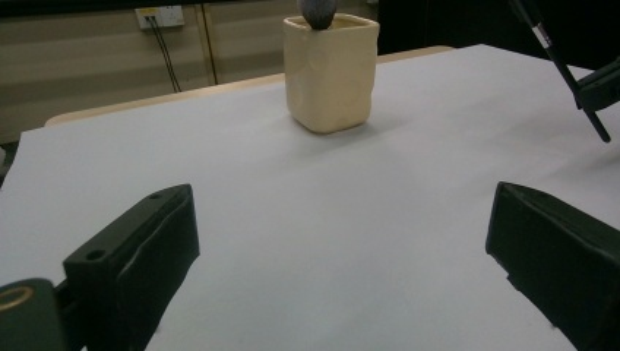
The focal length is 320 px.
object width the cup (cm):
9.4
depth reading for the stick (cm):
25.2
